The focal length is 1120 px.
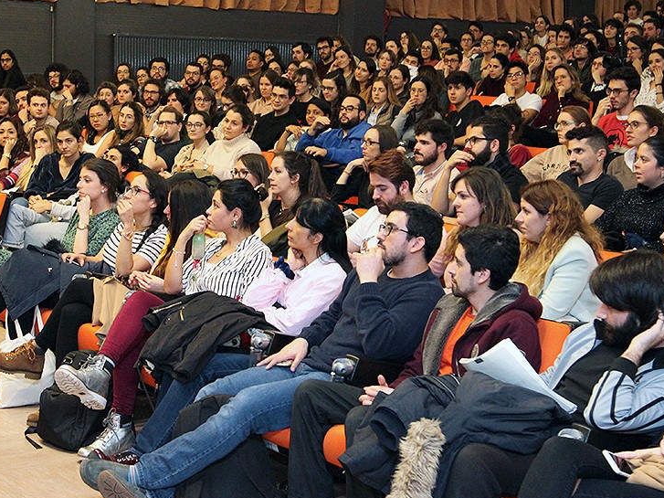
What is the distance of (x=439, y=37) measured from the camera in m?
11.0

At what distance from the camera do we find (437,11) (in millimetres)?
13136

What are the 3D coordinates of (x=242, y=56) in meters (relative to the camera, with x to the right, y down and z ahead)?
(-0.98, -2.11, 12.31)

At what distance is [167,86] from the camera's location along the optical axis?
935 centimetres

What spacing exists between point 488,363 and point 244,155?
2844 millimetres

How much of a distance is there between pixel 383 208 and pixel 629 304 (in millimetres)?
1904

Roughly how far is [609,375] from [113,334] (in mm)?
1819

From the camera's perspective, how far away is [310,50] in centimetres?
1183

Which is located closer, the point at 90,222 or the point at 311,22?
the point at 90,222

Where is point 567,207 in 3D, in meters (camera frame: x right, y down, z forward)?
(0.75, -0.13, 3.62)

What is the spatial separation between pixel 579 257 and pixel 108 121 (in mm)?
4656

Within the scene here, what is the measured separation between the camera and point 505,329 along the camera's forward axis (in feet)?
9.84

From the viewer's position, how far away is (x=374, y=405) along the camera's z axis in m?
2.87

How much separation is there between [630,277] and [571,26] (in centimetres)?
768

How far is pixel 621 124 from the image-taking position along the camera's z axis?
256 inches

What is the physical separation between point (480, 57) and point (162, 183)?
6.18m

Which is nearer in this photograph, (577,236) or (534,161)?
(577,236)

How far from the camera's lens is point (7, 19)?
11.2 metres

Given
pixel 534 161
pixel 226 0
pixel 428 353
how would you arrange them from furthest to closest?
pixel 226 0 → pixel 534 161 → pixel 428 353

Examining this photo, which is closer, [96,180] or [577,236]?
[577,236]

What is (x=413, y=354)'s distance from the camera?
11.0ft

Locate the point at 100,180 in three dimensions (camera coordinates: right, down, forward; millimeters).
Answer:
(-1015, -300, 4889)

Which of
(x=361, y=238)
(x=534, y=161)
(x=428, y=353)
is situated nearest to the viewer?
(x=428, y=353)
